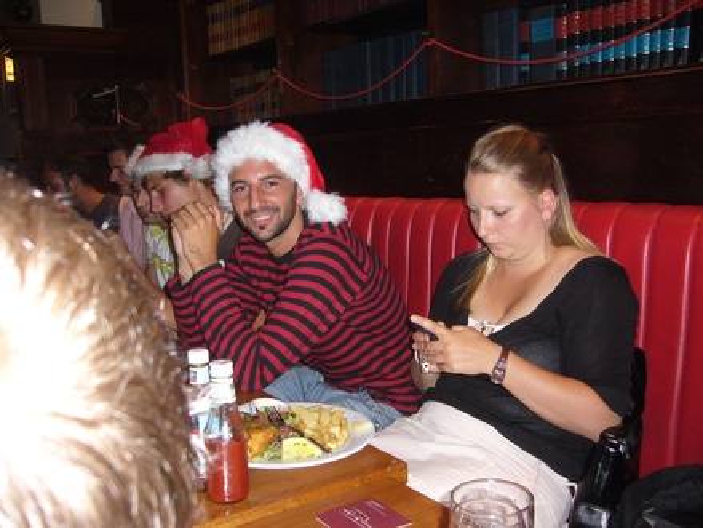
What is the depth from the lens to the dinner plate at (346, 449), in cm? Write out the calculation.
Edge pixels: (242, 416), (363, 416)
True span across the view ≈ 20.2 cm
Span in pixels = 363 - 242 = 121 px
Focal length ≈ 710 px
Depth = focal length * true span / span in pixels = 710 * 20.2 / 121 = 118.5 cm
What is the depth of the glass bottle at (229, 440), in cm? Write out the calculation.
Edge pixels: (223, 359), (228, 503)
True span across the view ≈ 20.2 cm
Span in pixels = sqrt((228 - 223)^2 + (503 - 359)^2) = 144 px
Depth = focal length * true span / span in pixels = 710 * 20.2 / 144 = 99.6 cm
